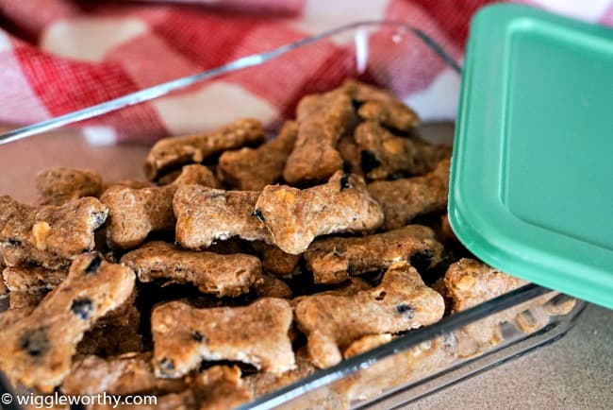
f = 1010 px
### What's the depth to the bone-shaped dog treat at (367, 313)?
approximately 0.345 m

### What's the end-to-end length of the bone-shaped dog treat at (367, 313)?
approximately 0.047 m

